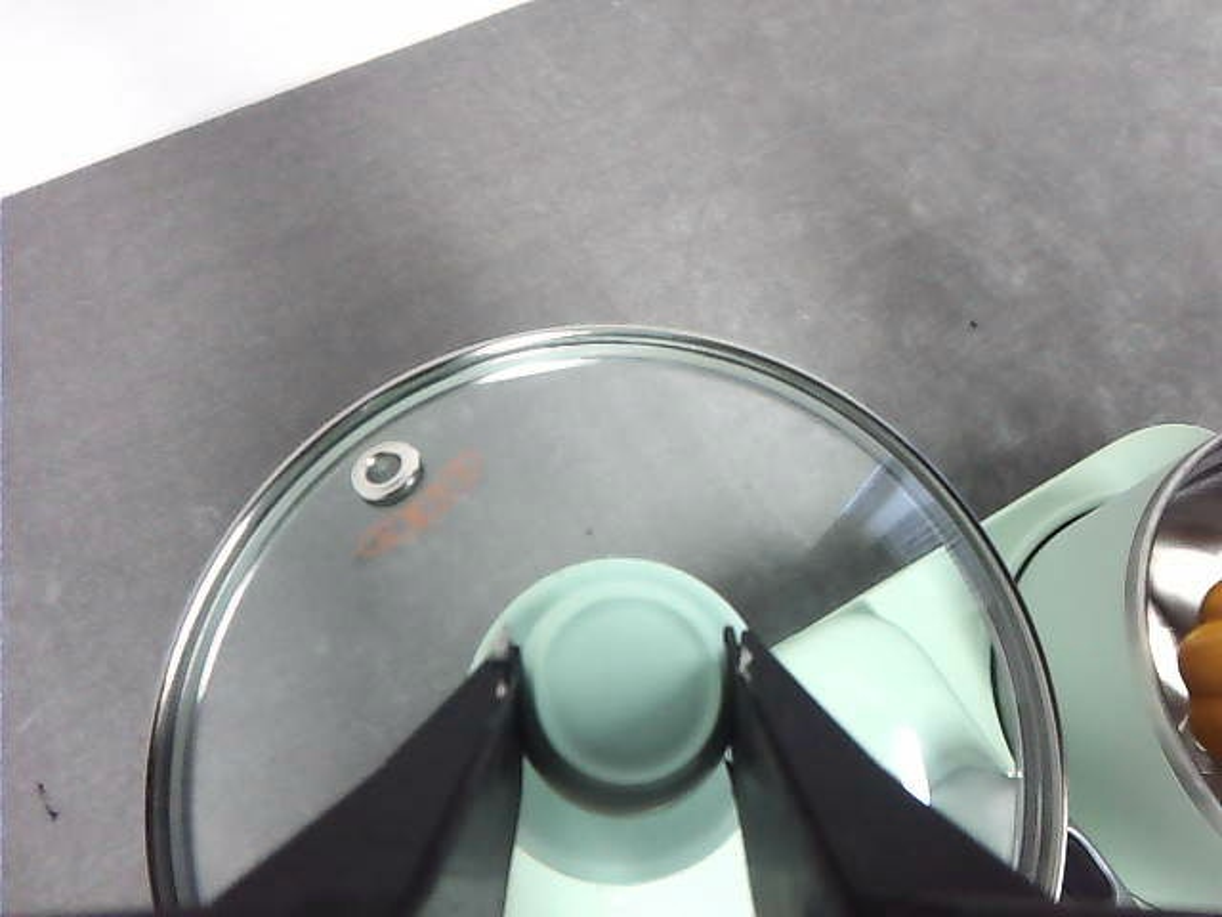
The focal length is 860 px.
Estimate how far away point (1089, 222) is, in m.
0.467
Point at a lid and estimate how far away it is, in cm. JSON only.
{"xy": [711, 488], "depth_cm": 37.1}
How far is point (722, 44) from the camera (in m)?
0.495
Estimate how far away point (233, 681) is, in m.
0.150
